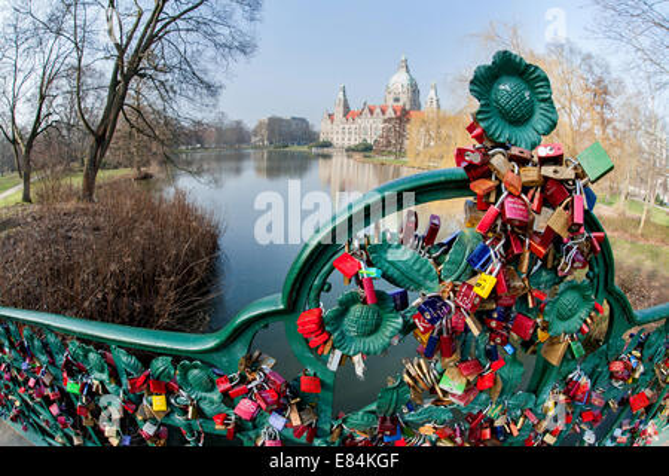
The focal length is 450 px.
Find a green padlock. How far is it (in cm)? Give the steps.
Pixel: (595, 162)
Edge pixels: (590, 146), (599, 177)
Apparent size = sqrt((599 - 590)**2 + (177 - 146)**2) = 32 px
True size ~ 4.8 cm
Depth = focal length * true size / apparent size = 450 * 4.8 / 32 = 67.5 cm
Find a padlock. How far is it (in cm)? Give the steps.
Pixel: (577, 208)
Edge pixels: (576, 232), (579, 180)
Apparent size = sqrt((579 - 576)**2 + (232 - 180)**2) = 52 px
True size ~ 7.7 cm
Depth = focal length * true size / apparent size = 450 * 7.7 / 52 = 66.6 cm
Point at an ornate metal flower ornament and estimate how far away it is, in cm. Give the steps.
Pixel: (513, 100)
Edge pixels: (492, 58), (537, 145)
Apparent size = sqrt((537 - 492)**2 + (145 - 58)**2) = 98 px
True size ~ 14.4 cm
Depth = focal length * true size / apparent size = 450 * 14.4 / 98 = 66.1 cm
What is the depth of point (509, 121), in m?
0.681
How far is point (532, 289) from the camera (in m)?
0.724
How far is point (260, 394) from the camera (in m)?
0.744
